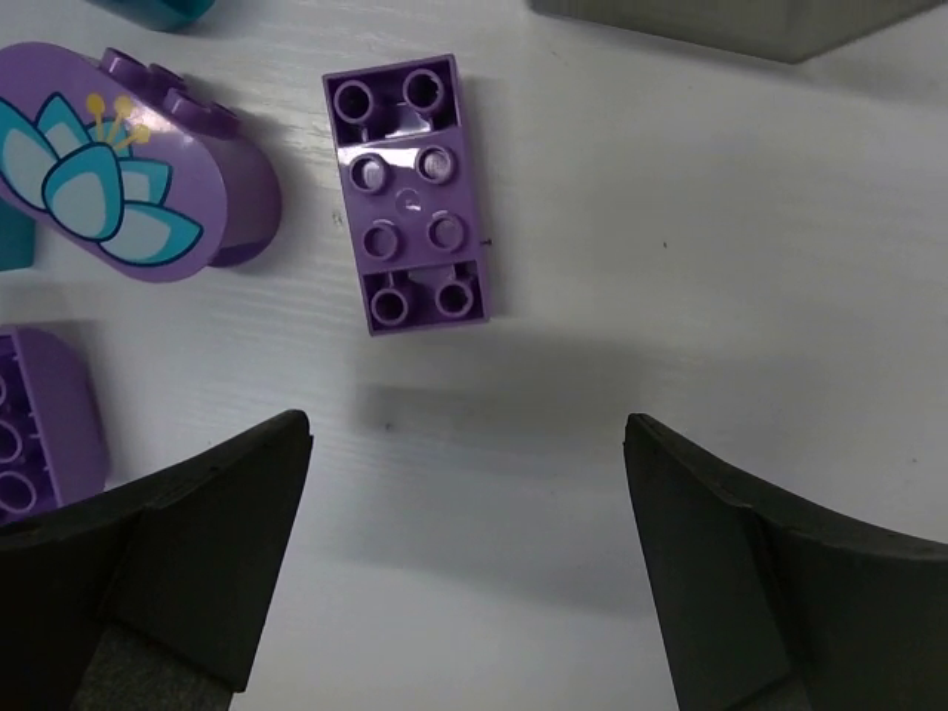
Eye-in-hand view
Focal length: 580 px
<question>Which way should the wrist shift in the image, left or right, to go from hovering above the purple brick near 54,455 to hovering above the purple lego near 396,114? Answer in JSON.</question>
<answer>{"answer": "right"}</answer>
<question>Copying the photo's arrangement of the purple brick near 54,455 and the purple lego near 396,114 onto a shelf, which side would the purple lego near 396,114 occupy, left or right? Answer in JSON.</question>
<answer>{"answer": "right"}</answer>
